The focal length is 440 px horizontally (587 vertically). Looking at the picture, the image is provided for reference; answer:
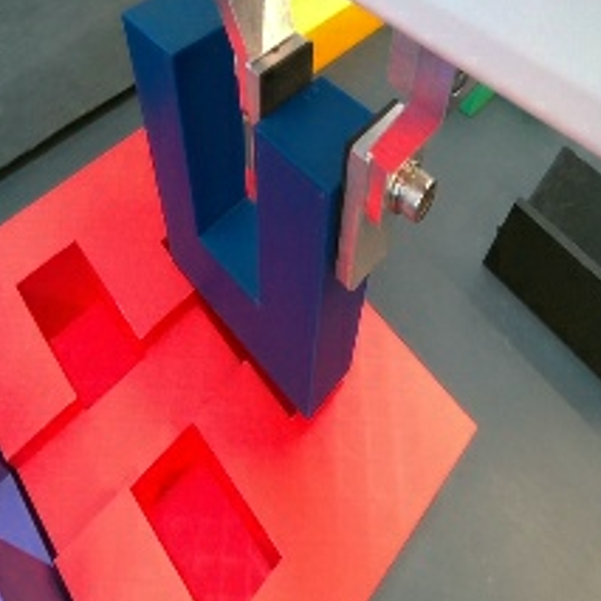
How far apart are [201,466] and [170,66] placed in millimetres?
152

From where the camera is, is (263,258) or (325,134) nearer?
(325,134)

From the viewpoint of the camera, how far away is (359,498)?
0.192 metres

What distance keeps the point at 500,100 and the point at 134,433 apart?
374mm

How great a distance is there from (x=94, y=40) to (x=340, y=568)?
333mm

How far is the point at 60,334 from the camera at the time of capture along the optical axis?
0.259 m

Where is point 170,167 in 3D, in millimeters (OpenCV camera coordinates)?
(-55, -42, 187)

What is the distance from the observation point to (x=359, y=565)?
181mm

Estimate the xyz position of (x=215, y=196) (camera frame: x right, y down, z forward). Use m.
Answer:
(-0.038, -0.035, 0.196)

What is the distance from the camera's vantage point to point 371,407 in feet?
0.689

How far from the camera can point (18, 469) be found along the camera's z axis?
0.631 ft

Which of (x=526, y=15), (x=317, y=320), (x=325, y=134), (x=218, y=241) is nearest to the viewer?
(x=526, y=15)

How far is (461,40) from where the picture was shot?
2.75 inches

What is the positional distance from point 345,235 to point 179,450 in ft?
0.432

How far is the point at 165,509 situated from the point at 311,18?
30.5 centimetres

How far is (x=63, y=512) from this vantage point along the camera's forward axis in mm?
187

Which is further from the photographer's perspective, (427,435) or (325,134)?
(427,435)

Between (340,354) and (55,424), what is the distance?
0.132m

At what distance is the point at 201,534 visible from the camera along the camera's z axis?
220 millimetres

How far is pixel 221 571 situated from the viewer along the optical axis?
21.4cm

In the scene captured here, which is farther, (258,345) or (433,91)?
(258,345)

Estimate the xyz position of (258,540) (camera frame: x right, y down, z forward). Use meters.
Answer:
(-0.020, 0.086, 0.210)

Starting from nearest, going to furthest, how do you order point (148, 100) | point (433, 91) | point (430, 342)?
point (433, 91) < point (148, 100) < point (430, 342)
